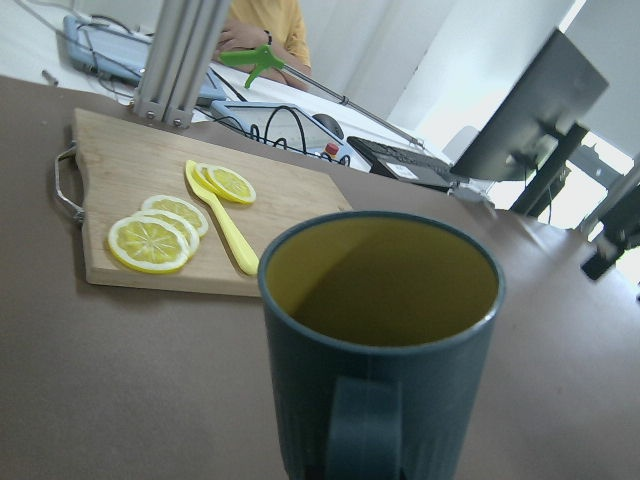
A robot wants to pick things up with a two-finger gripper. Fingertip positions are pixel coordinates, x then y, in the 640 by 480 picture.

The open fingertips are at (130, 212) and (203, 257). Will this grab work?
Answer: Yes

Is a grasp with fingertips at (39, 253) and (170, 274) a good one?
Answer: No

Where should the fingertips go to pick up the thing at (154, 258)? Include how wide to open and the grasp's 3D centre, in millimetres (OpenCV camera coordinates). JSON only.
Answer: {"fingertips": [[111, 217], [200, 269]], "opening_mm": 80, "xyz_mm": [-128, 0, 363]}

